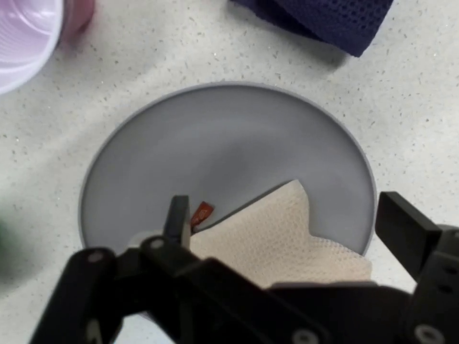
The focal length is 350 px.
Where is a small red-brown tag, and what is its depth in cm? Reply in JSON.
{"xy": [201, 214], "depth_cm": 31.4}
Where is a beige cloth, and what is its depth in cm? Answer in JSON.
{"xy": [265, 234], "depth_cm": 29.4}
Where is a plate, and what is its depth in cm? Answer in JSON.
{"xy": [220, 128], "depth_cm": 28.7}
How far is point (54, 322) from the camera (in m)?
0.080
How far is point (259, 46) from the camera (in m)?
0.265
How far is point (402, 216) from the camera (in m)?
0.138
